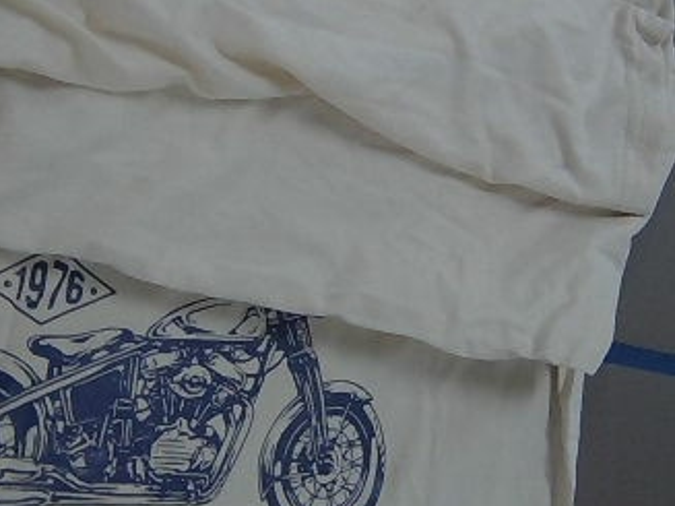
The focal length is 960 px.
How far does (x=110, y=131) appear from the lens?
294mm

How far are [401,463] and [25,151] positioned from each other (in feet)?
0.59

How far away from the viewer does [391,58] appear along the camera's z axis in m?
0.35

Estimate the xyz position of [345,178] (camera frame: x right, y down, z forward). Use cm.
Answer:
(0.3, -2.7, 34.4)

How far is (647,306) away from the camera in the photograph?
1.465 ft

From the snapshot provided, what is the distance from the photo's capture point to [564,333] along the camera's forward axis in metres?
0.38

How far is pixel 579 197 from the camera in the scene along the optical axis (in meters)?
0.39

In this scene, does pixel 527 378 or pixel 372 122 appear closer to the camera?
pixel 372 122

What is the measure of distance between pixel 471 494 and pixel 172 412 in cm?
13.5

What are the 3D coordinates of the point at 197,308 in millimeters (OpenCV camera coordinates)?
(-45, 18, 317)

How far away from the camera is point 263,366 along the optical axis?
0.33 metres

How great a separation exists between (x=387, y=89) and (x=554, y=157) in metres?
0.09

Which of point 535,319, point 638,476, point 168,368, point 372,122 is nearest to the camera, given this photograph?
point 168,368

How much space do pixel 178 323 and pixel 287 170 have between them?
63 mm

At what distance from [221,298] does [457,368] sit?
0.11 meters

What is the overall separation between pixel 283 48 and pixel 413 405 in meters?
0.14

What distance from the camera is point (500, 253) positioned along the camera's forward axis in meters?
0.38

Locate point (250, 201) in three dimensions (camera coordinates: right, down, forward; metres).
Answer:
(-0.029, -0.017, 0.322)

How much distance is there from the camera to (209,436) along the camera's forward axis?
1.054ft

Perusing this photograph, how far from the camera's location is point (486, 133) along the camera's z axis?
1.225 feet

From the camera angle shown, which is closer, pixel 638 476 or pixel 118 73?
pixel 118 73

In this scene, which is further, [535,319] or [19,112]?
[535,319]

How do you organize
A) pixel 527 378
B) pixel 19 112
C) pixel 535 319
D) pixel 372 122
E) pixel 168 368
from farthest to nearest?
pixel 527 378 → pixel 535 319 → pixel 372 122 → pixel 168 368 → pixel 19 112
